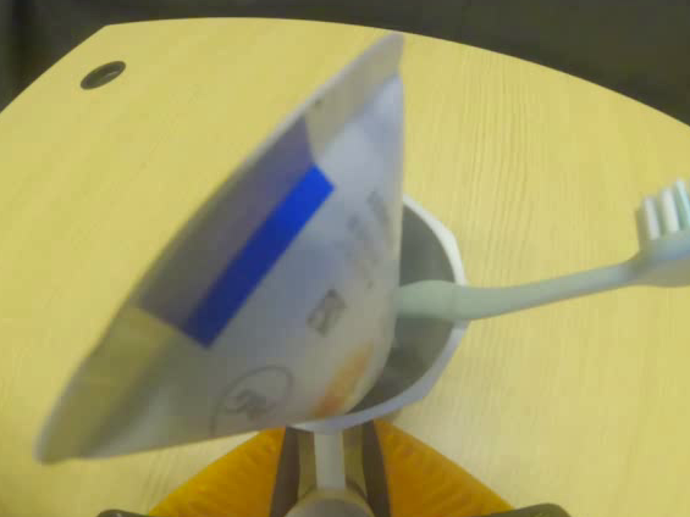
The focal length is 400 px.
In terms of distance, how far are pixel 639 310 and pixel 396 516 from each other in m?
0.208

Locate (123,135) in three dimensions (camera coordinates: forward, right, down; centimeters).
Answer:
(26.0, -17.4, -11.1)

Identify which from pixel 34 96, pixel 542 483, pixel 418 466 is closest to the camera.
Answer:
pixel 418 466

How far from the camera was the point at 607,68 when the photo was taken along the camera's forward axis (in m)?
0.333

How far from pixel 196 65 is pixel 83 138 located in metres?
0.131

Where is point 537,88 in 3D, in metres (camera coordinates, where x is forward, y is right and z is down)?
(0.295, 0.179, -0.176)

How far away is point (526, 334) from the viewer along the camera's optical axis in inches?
7.49

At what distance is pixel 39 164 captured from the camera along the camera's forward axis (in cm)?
25.0

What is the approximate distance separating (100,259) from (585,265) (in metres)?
0.298

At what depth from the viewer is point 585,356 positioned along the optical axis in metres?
0.182

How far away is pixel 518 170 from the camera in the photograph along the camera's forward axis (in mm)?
240

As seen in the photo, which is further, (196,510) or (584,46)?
(584,46)

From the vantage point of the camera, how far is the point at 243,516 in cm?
7.4

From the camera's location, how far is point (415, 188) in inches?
9.02

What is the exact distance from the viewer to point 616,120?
282mm

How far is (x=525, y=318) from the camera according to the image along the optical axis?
0.194m

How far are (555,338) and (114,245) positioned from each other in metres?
0.266

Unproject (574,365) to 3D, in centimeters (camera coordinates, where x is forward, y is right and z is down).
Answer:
(18.1, 12.7, 6.6)

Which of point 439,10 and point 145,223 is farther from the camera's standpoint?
point 439,10

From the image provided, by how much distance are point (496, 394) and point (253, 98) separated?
284 mm

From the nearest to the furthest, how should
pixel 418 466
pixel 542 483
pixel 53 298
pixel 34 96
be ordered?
pixel 418 466
pixel 542 483
pixel 53 298
pixel 34 96

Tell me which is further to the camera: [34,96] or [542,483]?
[34,96]

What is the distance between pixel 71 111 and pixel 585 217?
44.8 centimetres
